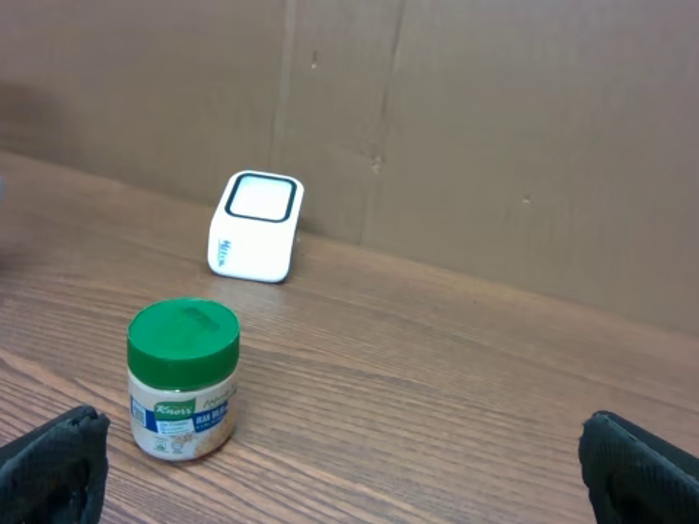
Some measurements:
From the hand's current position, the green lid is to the left.
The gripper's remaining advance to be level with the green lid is 15.3cm.
